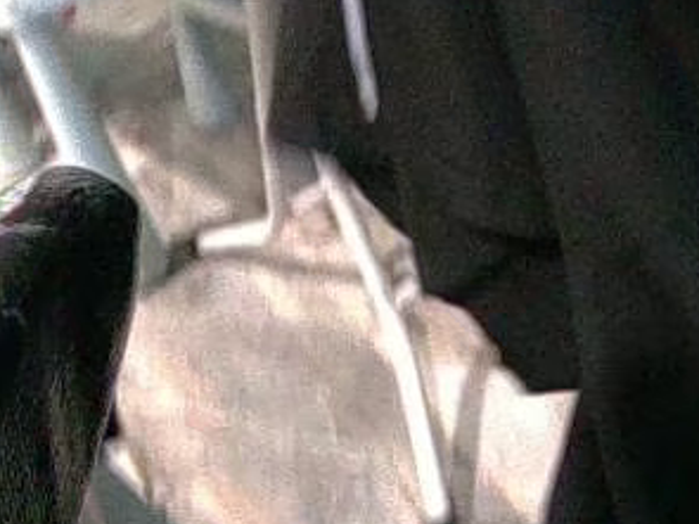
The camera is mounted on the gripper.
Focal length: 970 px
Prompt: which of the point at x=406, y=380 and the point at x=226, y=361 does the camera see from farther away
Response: the point at x=226, y=361

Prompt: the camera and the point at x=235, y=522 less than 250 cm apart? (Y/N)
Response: Y

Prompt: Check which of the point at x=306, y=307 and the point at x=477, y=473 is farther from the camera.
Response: the point at x=306, y=307

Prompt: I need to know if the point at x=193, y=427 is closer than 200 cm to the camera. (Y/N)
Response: Y

